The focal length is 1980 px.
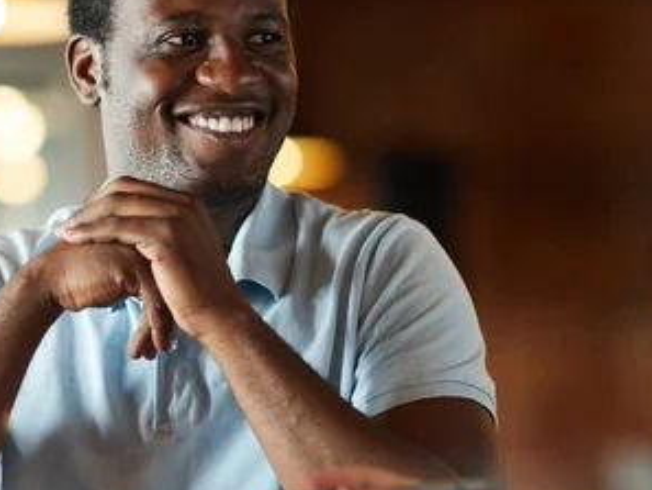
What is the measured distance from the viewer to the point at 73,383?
7.27 feet

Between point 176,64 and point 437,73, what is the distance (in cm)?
653

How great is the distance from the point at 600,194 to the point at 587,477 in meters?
1.28

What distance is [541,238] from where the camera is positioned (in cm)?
899

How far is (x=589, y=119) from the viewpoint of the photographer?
8984 millimetres

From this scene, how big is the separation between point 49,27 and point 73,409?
2.34 meters

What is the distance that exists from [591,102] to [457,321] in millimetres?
6856

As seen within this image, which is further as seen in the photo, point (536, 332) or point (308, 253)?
point (536, 332)

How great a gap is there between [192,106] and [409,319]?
35cm

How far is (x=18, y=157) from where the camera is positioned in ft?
25.7

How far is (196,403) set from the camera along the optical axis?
2197 mm

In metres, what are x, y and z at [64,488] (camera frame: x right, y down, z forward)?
(-0.29, 0.27, 2.17)

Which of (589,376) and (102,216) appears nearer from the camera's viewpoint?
(102,216)

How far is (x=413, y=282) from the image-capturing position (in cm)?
224

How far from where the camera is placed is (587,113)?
897cm

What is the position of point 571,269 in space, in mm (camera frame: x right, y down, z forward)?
(1113, 110, 9015)

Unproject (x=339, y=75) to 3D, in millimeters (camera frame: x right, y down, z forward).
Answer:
(57, -733, 8631)

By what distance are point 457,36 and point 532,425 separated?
1758 millimetres

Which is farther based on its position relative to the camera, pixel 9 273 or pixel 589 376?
pixel 589 376

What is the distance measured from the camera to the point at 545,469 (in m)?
8.87

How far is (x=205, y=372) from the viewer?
222 centimetres
